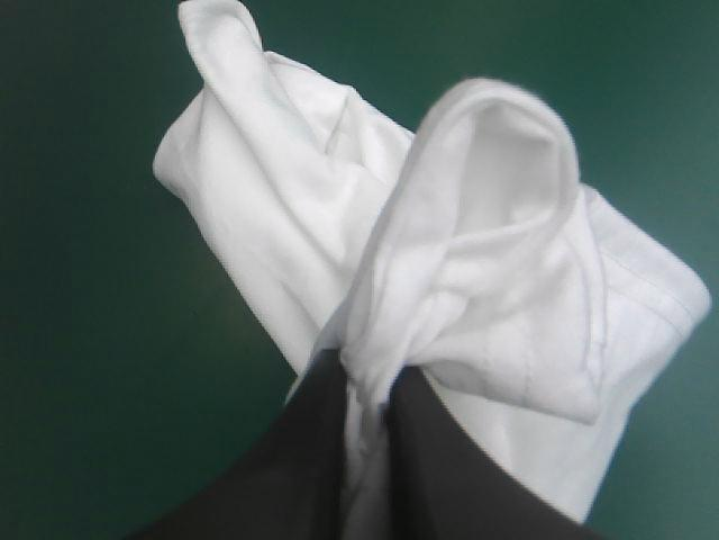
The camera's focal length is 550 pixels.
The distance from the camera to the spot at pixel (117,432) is 30.6 cm.
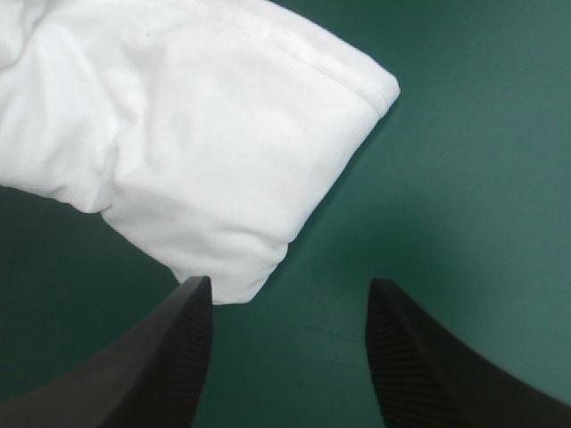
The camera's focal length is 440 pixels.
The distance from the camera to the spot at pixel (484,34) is 22.4 cm.
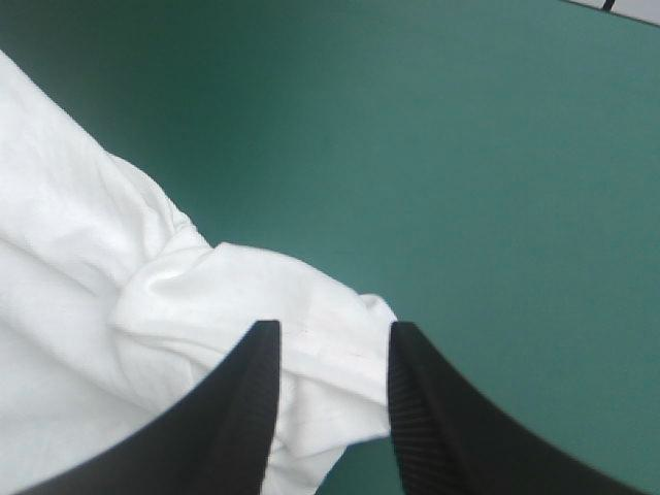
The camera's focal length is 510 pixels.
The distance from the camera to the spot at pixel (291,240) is 26.4 cm.
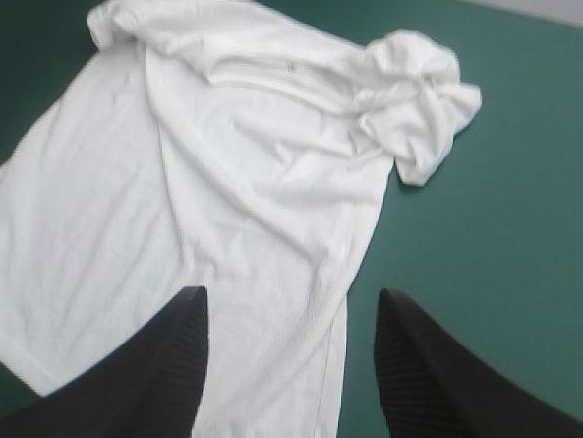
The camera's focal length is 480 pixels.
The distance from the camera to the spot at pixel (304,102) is 52.4 cm.
